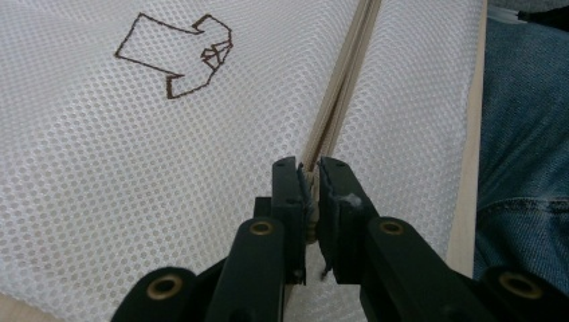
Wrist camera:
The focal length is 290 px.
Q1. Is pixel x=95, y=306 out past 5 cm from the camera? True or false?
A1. True.

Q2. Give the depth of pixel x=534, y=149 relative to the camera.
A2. Somewhere near 21.5 cm.

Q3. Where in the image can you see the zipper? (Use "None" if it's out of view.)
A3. x=345, y=81

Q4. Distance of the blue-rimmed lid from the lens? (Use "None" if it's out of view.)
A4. None

